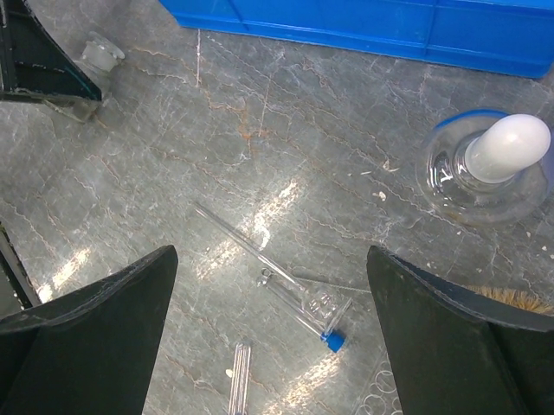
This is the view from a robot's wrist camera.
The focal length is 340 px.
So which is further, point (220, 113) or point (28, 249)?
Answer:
point (28, 249)
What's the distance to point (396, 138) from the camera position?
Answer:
~27.7 cm
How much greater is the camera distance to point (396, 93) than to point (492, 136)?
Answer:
~11.2 cm
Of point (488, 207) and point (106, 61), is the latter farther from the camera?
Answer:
yes
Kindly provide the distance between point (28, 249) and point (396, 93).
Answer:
~42.6 cm
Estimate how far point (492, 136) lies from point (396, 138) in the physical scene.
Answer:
~11.1 cm
